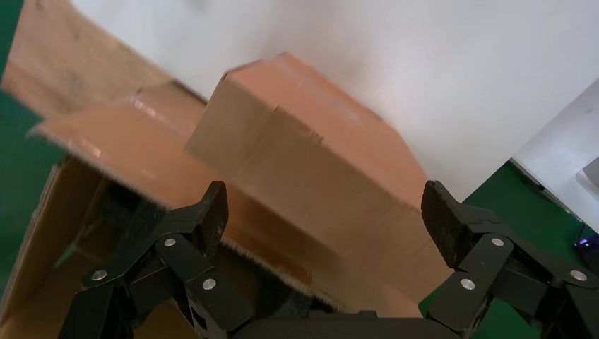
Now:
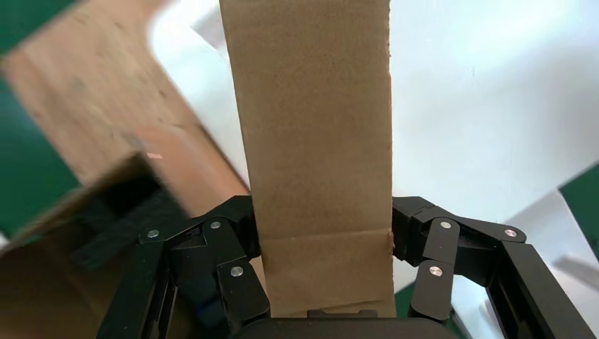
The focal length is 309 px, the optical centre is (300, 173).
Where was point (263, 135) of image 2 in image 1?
moved
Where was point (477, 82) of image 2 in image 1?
out of view
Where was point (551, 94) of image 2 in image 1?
out of view
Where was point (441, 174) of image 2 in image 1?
[486, 45]
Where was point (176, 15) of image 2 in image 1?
out of view
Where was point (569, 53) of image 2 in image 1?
out of view
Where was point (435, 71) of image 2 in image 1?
out of view
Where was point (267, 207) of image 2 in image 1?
moved
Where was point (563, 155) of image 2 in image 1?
out of view
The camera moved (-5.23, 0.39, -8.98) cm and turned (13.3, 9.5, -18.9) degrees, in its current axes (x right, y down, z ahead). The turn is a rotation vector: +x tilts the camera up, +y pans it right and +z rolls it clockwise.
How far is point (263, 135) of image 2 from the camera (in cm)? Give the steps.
Match in image 1: it moved, so can't triangulate
Estimated depth: about 11.2 cm
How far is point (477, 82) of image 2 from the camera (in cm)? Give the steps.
Match in image 1: out of view, so can't triangulate
Estimated depth: about 48.3 cm
